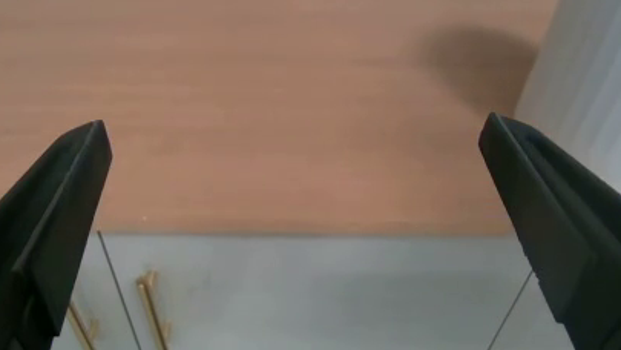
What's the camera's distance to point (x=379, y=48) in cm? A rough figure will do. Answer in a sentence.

The distance from the camera to point (x=379, y=48) is 62 centimeters.

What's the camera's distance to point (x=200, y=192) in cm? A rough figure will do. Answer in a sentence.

The distance from the camera to point (x=200, y=192) is 42 centimeters.

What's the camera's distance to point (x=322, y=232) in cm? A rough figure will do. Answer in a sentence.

The distance from the camera to point (x=322, y=232) is 41 centimeters.

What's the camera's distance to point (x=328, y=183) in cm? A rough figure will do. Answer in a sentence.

The distance from the camera to point (x=328, y=183) is 44 centimeters.

